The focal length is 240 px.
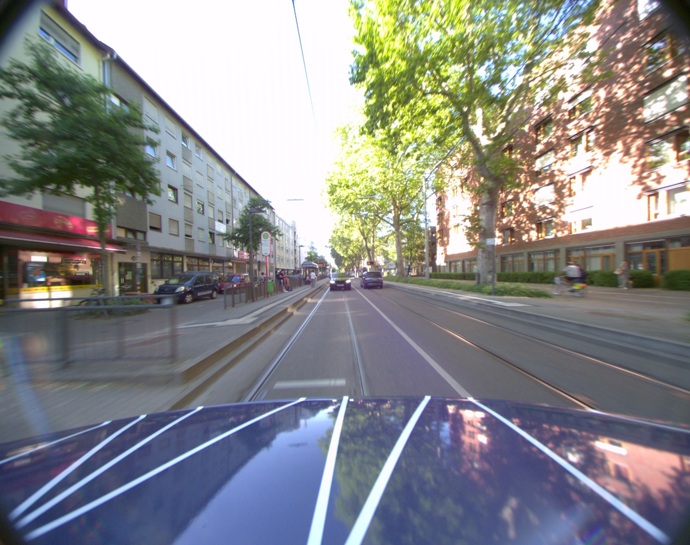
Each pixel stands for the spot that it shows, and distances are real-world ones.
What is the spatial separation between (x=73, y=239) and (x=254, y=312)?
10.5 m

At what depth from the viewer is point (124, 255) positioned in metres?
13.8

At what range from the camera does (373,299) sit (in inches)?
602

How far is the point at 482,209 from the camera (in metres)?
13.7

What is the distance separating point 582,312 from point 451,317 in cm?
383

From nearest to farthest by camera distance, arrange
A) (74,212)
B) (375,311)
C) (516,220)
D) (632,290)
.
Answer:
1. (375,311)
2. (74,212)
3. (632,290)
4. (516,220)

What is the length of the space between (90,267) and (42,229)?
3723 mm

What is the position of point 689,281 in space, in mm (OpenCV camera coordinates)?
(17063, 307, 12057)

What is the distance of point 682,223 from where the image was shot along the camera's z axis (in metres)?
13.6

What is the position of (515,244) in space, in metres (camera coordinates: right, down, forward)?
(18.48, -3.37, 26.51)

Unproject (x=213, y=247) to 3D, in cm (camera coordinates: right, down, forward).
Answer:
(-1433, -303, 2605)

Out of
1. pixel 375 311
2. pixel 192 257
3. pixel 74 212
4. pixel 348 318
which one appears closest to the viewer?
pixel 348 318

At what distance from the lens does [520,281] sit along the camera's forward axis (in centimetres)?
2334

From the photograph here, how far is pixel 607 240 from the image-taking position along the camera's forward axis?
17.4 meters

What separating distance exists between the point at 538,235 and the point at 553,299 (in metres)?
15.7

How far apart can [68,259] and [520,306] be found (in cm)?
2084

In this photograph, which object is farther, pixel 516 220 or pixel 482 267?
pixel 516 220

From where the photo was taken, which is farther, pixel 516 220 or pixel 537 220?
pixel 516 220

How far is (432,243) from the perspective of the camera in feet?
226

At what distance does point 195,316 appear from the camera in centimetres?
955

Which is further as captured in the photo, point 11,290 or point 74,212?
point 74,212

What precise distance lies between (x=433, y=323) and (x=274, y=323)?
16.7 feet

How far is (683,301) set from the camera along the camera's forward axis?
10265 mm
